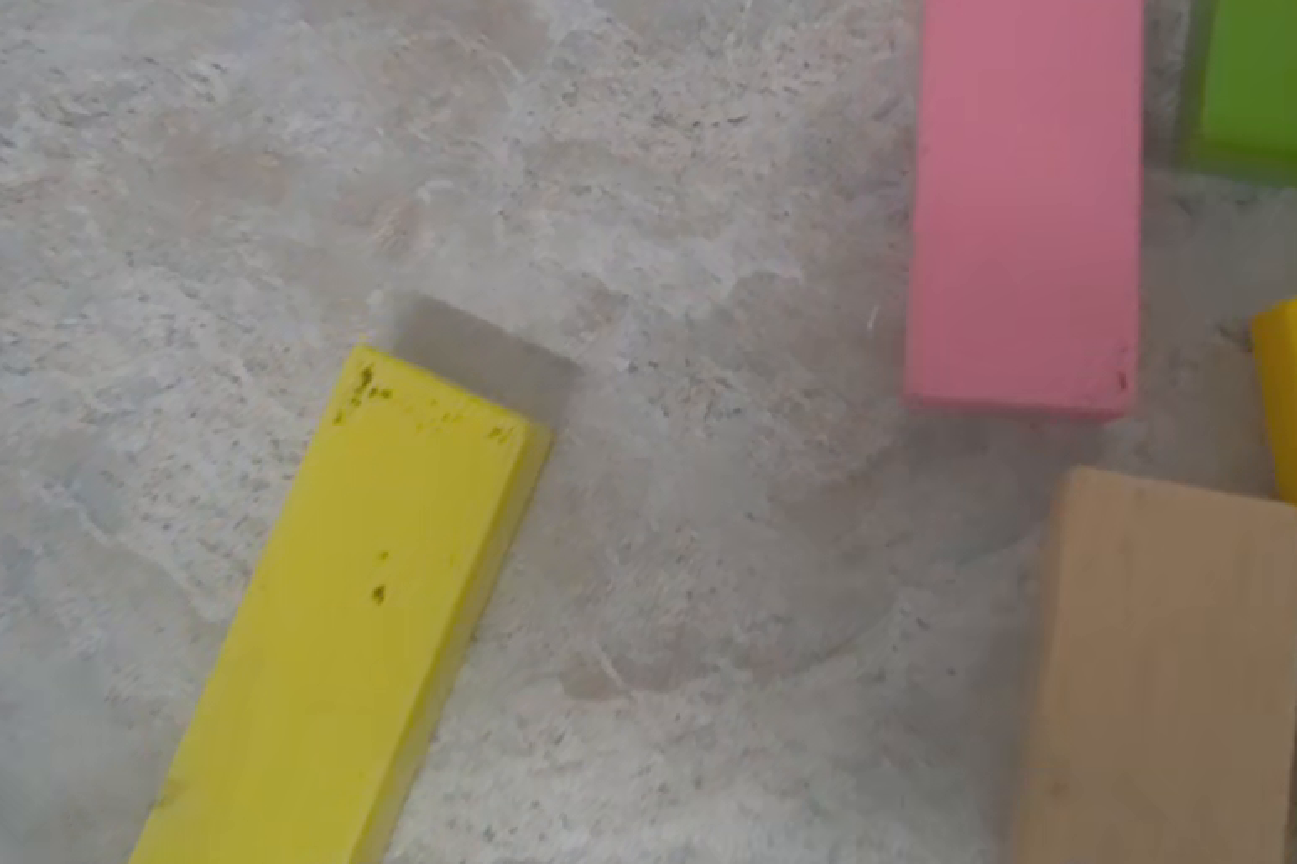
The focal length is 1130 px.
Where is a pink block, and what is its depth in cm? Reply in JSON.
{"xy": [1022, 291], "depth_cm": 15.0}
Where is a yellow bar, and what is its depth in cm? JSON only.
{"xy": [418, 465], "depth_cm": 15.8}
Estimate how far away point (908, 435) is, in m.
0.163
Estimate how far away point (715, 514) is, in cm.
16.5
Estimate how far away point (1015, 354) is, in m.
0.149
